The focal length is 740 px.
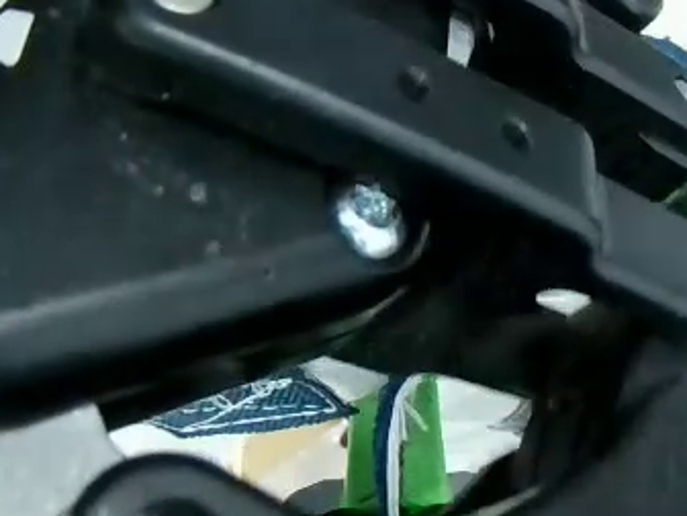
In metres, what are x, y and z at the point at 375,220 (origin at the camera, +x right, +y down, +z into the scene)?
(0.003, -0.003, 0.068)

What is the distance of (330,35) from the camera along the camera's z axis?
65 millimetres

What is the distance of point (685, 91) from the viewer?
0.10m

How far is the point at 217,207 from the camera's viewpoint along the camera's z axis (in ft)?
0.21

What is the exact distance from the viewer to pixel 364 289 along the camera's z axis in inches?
2.65

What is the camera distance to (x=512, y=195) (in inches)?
2.67

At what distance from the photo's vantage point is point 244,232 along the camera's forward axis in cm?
6.3

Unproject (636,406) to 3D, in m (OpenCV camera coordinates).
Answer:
(0.032, 0.016, 0.075)

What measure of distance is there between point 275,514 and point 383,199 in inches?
1.19

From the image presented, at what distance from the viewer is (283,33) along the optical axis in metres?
0.06

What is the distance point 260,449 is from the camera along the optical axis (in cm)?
39.5

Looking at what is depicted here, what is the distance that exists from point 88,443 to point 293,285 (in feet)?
0.07

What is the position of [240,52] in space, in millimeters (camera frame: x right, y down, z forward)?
(-9, -17, 61)

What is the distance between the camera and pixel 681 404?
7.5cm
